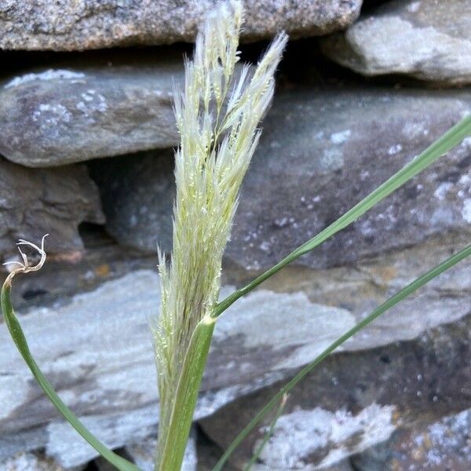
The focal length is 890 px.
Query: Find the depth of the gray rock located at (138,198). In mm, please. Just the number.
Result: 589
Query: Find the depth of point (153,186). In mm, please. Just the number.
Result: 585
Query: Find the depth of point (184,284). In mm, please. Just the number.
Result: 372
Query: Find the depth of point (23,191). In mm, please. Just the number.
Result: 540
Query: Find the depth of point (405,391). In mm, please. Just the number.
Result: 690
Query: how far is it the gray rock located at (138,198) to point (153,186)
In mm, please. Just the number.
Result: 14
Query: Now find how far point (405,391) is from point (184,284). In mm, please. Just the number.
Result: 367
